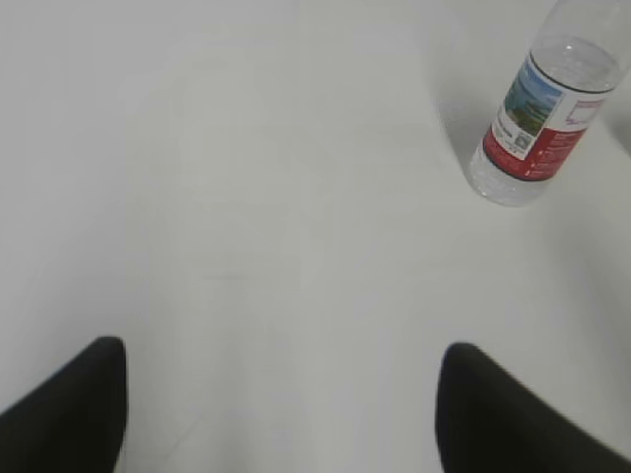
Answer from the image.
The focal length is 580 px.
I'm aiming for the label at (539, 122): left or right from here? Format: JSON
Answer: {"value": "right"}
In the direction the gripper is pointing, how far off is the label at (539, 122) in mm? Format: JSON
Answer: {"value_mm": 295}
